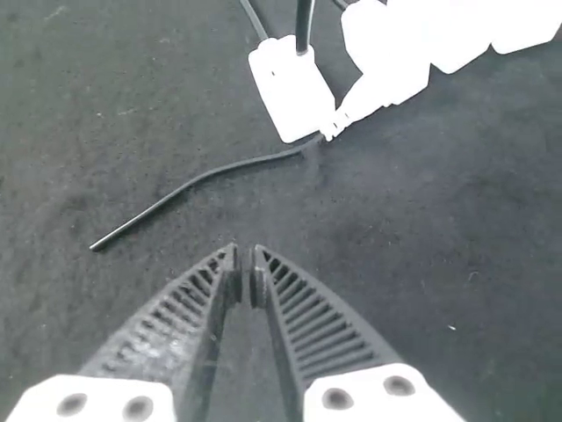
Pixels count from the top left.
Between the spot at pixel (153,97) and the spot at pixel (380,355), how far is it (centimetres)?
19.3 centimetres

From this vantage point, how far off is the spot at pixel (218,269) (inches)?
4.7 inches

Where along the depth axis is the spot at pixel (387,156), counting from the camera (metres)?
0.190 metres

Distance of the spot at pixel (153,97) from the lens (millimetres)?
227 millimetres

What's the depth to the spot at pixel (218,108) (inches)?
8.5 inches

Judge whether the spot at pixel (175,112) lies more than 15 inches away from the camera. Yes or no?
no

